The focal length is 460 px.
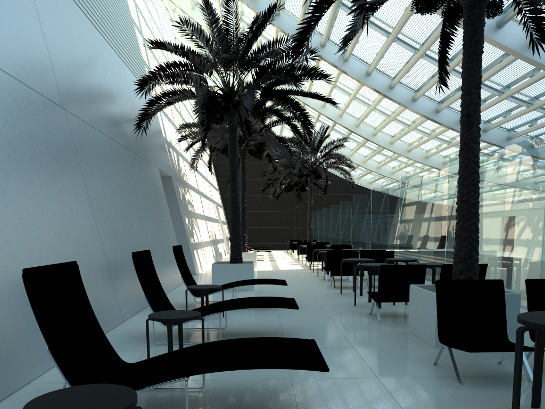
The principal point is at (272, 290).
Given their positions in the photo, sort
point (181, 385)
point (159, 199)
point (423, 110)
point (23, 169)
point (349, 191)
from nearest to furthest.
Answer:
1. point (181, 385)
2. point (23, 169)
3. point (159, 199)
4. point (423, 110)
5. point (349, 191)

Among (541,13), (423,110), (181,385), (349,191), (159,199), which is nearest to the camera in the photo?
(181,385)

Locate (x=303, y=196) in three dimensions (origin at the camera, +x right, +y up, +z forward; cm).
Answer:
(235, 727, 3566)

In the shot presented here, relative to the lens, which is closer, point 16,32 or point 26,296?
point 26,296

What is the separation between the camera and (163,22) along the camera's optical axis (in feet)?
76.4

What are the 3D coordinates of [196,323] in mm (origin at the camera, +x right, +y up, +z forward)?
(-1163, -500, 7115)

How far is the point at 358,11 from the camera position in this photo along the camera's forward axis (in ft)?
15.4

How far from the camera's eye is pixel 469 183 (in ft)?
18.8

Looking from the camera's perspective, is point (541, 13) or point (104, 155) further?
point (104, 155)

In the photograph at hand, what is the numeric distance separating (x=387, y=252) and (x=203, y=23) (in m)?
16.7

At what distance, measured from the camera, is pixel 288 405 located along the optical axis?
146 inches

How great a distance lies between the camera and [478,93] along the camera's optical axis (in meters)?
5.63

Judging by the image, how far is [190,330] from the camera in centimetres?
658

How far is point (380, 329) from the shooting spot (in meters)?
6.55

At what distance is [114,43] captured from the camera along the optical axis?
11.2 metres

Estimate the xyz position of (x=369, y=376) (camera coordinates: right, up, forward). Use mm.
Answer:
(924, -821, 4436)

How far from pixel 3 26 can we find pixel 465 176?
19.2ft

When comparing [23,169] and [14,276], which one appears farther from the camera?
[23,169]

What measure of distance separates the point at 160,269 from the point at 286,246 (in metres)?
26.0

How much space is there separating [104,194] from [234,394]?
5209 mm

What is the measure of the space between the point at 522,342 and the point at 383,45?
1388 centimetres

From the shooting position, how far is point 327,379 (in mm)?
4352

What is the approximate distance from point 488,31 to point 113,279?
10215 millimetres
